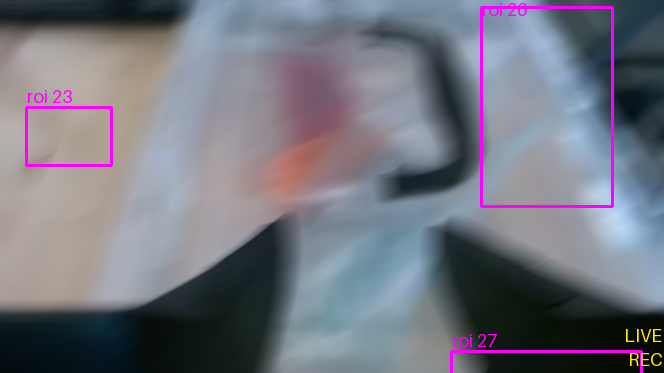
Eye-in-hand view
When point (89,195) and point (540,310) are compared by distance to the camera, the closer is point (540,310).
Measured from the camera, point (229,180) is 30 cm away.
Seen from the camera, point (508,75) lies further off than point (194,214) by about 12 cm.
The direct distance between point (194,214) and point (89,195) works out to 9 cm.
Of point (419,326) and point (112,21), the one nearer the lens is point (419,326).
